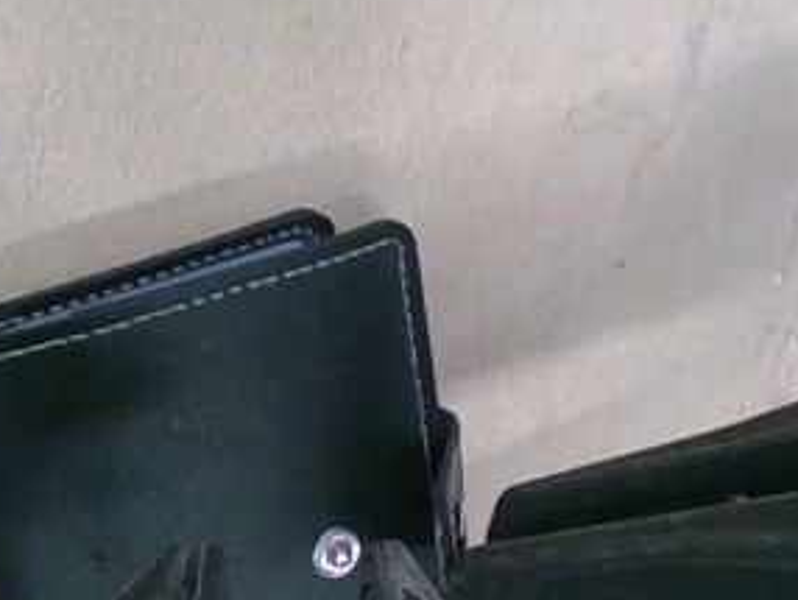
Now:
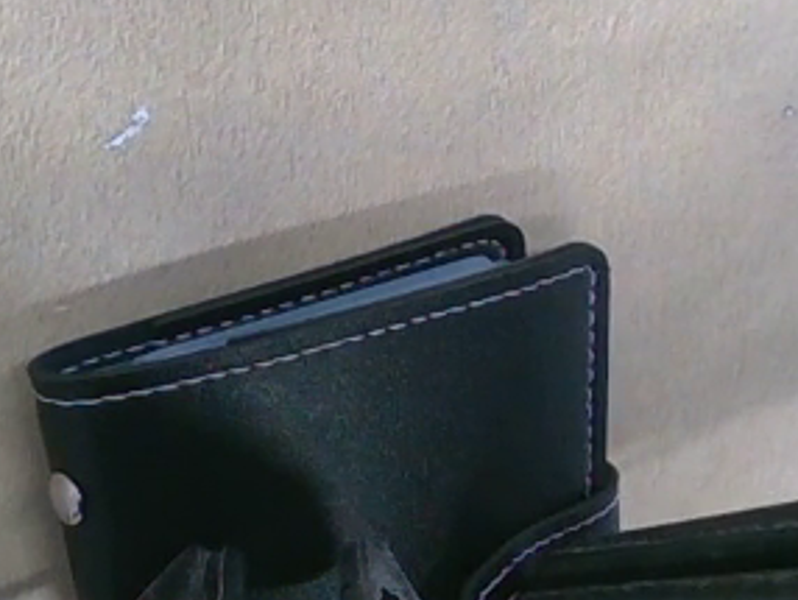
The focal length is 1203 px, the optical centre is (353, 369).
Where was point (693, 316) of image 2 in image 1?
[505, 293]
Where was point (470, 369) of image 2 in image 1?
[285, 332]
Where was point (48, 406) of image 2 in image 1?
out of view
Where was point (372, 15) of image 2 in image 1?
[184, 46]
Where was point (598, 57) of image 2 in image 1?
[390, 73]
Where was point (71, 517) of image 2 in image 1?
out of view
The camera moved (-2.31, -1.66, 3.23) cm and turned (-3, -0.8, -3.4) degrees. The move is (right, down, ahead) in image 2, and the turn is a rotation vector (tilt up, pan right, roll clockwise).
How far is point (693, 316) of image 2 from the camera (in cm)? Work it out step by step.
Same point in image 1: (505, 293)
Lens distortion: small
Without the rotation = (505, 293) rotated by (3, 0.8, 3.4) degrees = (529, 239)
Parallax in x = 529 − 693 = -164 px
Pixels from centre = 529 − 353 = 176 px
Depth = (focal length × move right − pixels from centre × move ahead) ÷ parallax = (1203 × (-2.31) − 176 × 3.23) ÷ (-164) = (-2778.93 − 568.48) ÷ (-164) = -3347.41 ÷ (-164) = 20.4 cm
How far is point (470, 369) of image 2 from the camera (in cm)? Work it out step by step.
Same point in image 1: (285, 332)
Lens distortion: small
Without the rotation = (285, 332) rotated by (3, 0.8, 3.4) degrees = (306, 265)
Parallax in x = 306 − 470 = -164 px
Pixels from centre = 306 − 353 = -47 px
Depth = (focal length × move right − pixels from centre × move ahead) ÷ parallax = (1203 × (-2.31) − (-47) × 3.23) ÷ (-164) = (-2778.93 − (-151.81)) ÷ (-164) = -2627.12 ÷ (-164) = 16.0 cm
